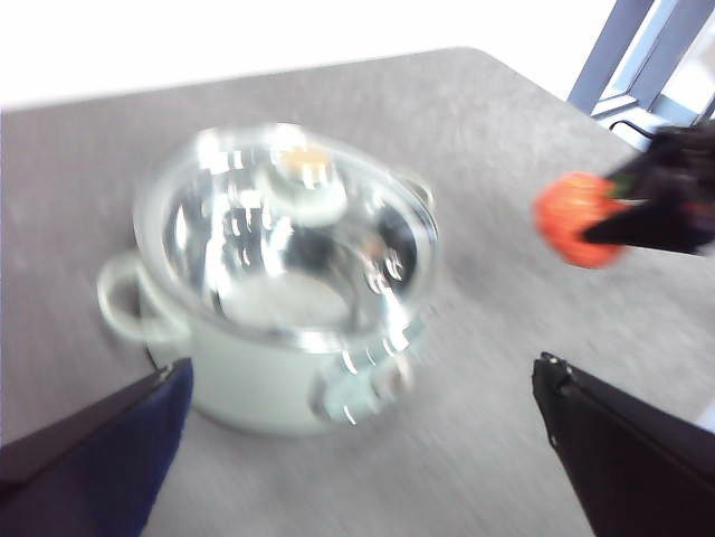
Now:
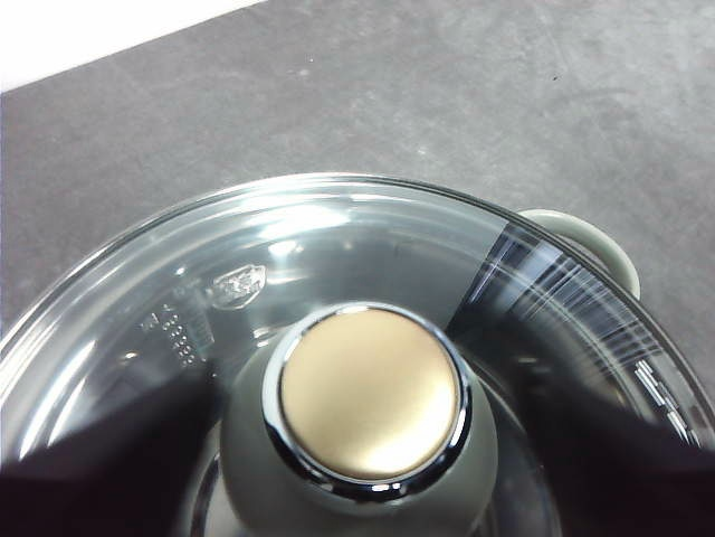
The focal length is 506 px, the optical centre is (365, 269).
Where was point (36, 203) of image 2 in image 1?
[123, 155]
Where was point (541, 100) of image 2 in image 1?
[440, 154]
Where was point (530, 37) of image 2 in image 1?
[442, 121]
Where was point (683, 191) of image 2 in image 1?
[512, 213]
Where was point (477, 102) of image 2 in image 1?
[400, 149]
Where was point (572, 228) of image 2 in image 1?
[413, 182]
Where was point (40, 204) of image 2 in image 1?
[126, 156]
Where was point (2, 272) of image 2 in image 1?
[102, 186]
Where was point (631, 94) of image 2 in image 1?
[497, 160]
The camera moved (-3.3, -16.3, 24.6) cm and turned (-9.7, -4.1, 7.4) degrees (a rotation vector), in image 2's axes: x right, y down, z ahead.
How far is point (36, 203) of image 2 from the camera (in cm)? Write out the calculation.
Match in image 1: (123, 155)
Lens distortion: small
Corrected for the turn = (123, 155) rotated by (9.7, 4.1, -7.4) degrees = (137, 97)
Disparity in y = 97 - 203 = -106 px
Pixels from centre = 97 - 269 = -172 px
Depth = (focal length × move down - pixels from centre × move ahead) / disparity = (506 × (-16.3) - (-172) × 24.6) / (-106) = (-8247.8 - (-4231.2)) / (-106) = -4016.6 / (-106) = 37.9 cm
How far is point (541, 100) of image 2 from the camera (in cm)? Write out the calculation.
Match in image 1: (440, 154)
Lens distortion: small
Corrected for the turn = (440, 154) rotated by (9.7, 4.1, -7.4) degrees = (460, 45)
Disparity in x = 460 - 541 = -81 px
Pixels from centre = 460 - 365 = 95 px
Depth = (focal length × move right - pixels from centre × move ahead) / disparity = (506 × (-3.3) - 95 × 24.6) / (-81) = (-1669.8 - 2337) / (-81) = -4006.8 / (-81) = 49.5 cm
